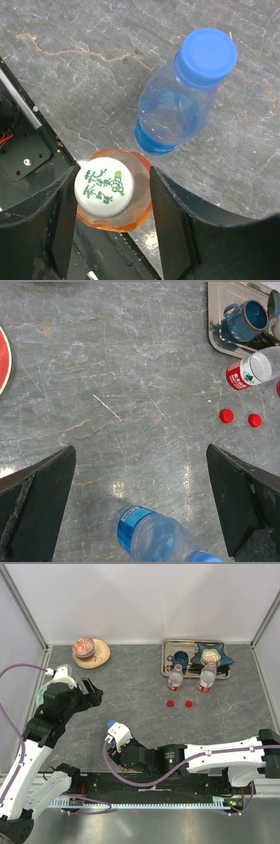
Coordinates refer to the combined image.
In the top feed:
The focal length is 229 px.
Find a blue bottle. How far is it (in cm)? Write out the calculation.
Pixel: (165, 116)
Endpoints: (152, 75), (211, 105)
Apparent span = √((211 − 152)² + (105 − 75)²) = 66 px
Real span ≈ 4.9 cm
Distance from the camera = focal length × real span / apparent span = 229 × 4.9 / 66 = 17.0 cm
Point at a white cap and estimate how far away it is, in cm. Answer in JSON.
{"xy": [104, 183], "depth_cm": 12.1}
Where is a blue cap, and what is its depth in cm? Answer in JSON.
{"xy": [207, 56], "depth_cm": 12.7}
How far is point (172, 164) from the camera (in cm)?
33.3
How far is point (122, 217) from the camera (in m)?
0.148
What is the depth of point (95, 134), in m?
0.345
